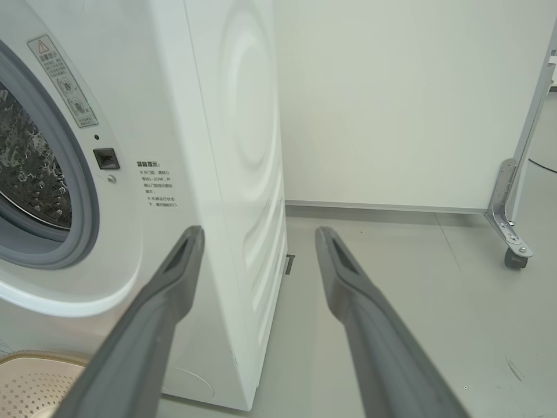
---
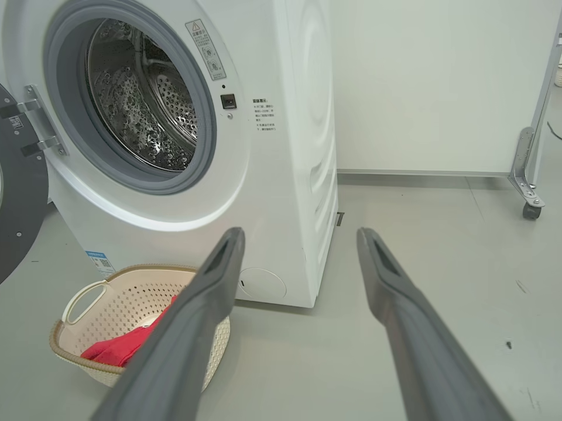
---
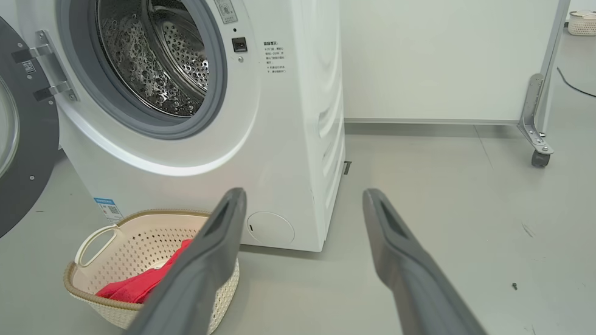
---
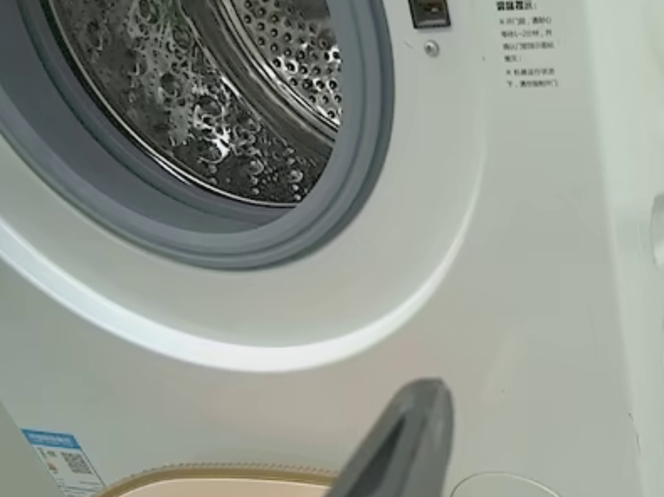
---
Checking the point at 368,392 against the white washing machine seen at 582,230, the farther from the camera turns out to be the point at 368,392.
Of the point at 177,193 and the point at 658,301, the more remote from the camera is the point at 177,193.
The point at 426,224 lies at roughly 55.8 centimetres from the camera.
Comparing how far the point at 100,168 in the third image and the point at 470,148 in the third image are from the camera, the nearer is the point at 100,168 in the third image.
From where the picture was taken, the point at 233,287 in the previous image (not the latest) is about 61.1 centimetres away.
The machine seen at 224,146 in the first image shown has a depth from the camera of 32.3 centimetres.
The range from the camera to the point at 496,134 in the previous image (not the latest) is 112.3 centimetres.
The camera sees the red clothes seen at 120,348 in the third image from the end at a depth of 49.8 centimetres.
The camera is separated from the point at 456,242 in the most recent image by 53.7 centimetres.
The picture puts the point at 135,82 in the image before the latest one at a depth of 67.3 centimetres.
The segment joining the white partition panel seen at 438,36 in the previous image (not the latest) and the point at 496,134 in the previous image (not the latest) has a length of 44.2 centimetres.
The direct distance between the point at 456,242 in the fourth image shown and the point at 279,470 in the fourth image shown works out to 26.1 centimetres.
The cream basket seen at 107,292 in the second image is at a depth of 62.8 centimetres.
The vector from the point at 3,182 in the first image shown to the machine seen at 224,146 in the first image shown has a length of 40.9 centimetres.
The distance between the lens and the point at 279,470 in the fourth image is 67.9 centimetres.
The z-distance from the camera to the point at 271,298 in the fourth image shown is 65.8 centimetres.
